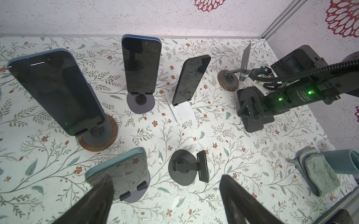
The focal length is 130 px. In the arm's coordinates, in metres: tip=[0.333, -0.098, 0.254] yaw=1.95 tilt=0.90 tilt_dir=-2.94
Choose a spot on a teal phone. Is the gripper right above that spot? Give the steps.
Teal phone: pixel (120, 172)
Where the gripper would land: (149, 175)
Error right in the image ≈ -0.045 m
Error up in the image ≈ 0.006 m
Image right, in the arm's axes = (cos(yaw), sin(yaw)) = (cos(1.95), sin(1.95)) = (-0.370, 0.929)
Image up, in the arm's axes = (-sin(yaw), cos(yaw)) = (-0.929, -0.370)
Move = error right × image right + error up × image up = -0.045 × (-0.370, 0.929) + 0.006 × (-0.929, -0.370) = (0.011, -0.044) m
Target = tip + move = (0.333, -0.098) + (0.011, -0.044) = (0.344, -0.142) m
Distance to move = √(0.011² + (-0.044)²) = 0.045 m
Lined up (within 0.02 m)? 0.045 ≥ 0.02, so no
